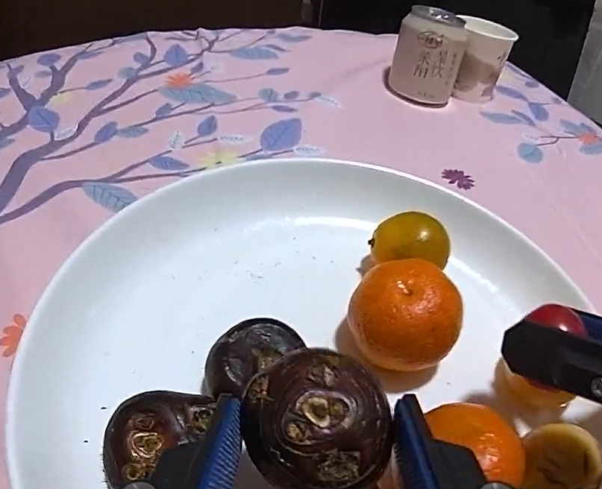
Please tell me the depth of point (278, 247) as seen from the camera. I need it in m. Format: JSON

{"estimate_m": 0.232}

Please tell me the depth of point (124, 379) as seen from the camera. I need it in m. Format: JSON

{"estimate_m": 0.167}

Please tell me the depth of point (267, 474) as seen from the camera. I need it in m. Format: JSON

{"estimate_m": 0.107}

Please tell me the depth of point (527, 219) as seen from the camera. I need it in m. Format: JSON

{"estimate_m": 0.305}

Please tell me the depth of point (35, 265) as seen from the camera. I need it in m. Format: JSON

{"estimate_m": 0.213}

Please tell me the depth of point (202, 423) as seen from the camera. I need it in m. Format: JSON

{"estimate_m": 0.135}

